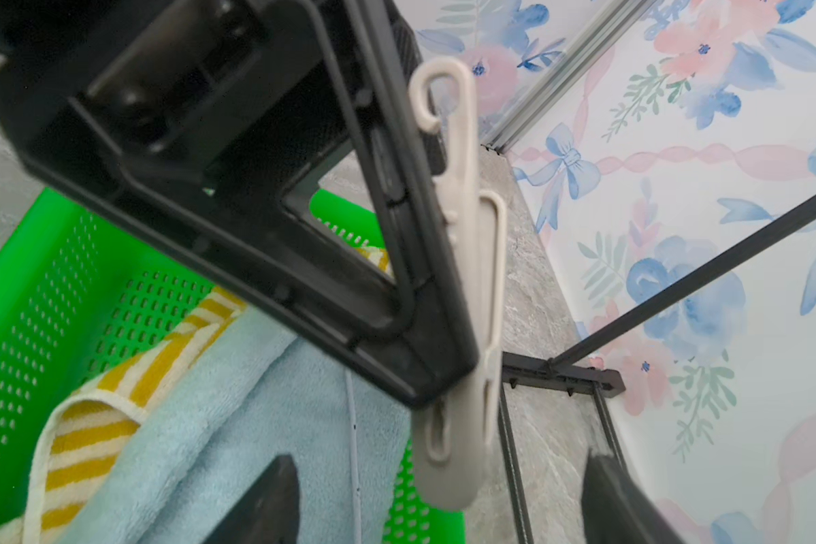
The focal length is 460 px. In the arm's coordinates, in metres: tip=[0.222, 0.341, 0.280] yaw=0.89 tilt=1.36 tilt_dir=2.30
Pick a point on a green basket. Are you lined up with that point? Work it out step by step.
Green basket: at (5, 320)
Spot straight below the gripper: (455, 481)
Offset right in the picture: about -0.117 m
Offset up in the picture: about 0.084 m
Picture right, in the arm's axes = (cos(yaw), sin(yaw)) = (cos(0.89), sin(0.89)) = (0.629, 0.777)
Picture up, in the arm's axes = (-sin(yaw), cos(yaw)) = (-0.777, 0.629)
Move = offset right * picture right + offset up * picture up = -0.117 * (0.629, 0.777) + 0.084 * (-0.777, 0.629) = (-0.139, -0.038) m
New position = tip + move = (0.222, 0.341) + (-0.139, -0.038) = (0.083, 0.303) m
Length of the move = sqrt((-0.139)^2 + (-0.038)^2) = 0.144 m
Lined up (within 0.02 m)? 0.144 >= 0.02, so no
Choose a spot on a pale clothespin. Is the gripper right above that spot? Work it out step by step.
Pale clothespin: at (478, 299)
Spot straight below the gripper: (455, 481)
Offset right in the picture: about -0.017 m, after correcting for the viewing angle (in raw pixels, the point is right of the landing spot)
Offset up in the picture: about 0.017 m
Picture right, in the arm's axes = (cos(yaw), sin(yaw)) = (cos(0.89), sin(0.89)) = (0.629, 0.777)
Picture up, in the arm's axes = (-sin(yaw), cos(yaw)) = (-0.777, 0.629)
Move = offset right * picture right + offset up * picture up = -0.017 * (0.629, 0.777) + 0.017 * (-0.777, 0.629) = (-0.024, -0.003) m
New position = tip + move = (0.222, 0.341) + (-0.024, -0.003) = (0.198, 0.338) m
Length of the move = sqrt((-0.024)^2 + (-0.003)^2) = 0.024 m
Lined up (within 0.02 m)? 0.024 >= 0.02, so no
